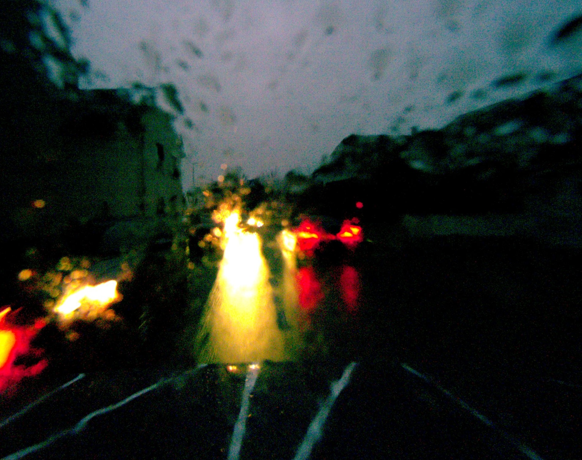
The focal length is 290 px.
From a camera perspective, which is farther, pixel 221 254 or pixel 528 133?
pixel 528 133

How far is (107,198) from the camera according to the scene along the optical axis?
12.1 m

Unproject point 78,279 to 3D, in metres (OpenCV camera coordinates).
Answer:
(-2.30, 0.54, 2.90)

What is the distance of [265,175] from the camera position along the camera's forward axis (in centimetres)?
4791

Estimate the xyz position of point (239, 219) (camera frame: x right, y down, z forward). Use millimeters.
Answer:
(-4351, -901, 23742)

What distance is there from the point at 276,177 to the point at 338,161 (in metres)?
13.9

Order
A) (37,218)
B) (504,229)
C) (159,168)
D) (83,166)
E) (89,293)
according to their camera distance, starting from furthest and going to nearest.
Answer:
(159,168) > (83,166) > (504,229) > (37,218) > (89,293)

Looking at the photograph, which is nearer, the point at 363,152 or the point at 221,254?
the point at 221,254

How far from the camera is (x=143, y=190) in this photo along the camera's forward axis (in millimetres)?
12125

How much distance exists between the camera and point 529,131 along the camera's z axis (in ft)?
57.8

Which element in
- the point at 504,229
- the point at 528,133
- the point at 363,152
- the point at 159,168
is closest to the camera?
the point at 504,229

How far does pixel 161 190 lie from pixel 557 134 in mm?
20970

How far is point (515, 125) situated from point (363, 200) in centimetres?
1100

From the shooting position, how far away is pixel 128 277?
3126 mm

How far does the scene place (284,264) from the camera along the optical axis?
9.72 m

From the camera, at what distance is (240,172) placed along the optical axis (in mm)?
62566

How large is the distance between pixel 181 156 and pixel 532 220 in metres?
18.7

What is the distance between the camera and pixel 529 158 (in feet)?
58.1

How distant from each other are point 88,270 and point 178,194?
16.5 meters

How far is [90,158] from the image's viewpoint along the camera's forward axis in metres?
11.9

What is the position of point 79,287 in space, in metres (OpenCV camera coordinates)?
(-2.15, 0.58, 2.73)

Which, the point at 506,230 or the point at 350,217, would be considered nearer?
the point at 506,230

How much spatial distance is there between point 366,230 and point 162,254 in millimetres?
11765
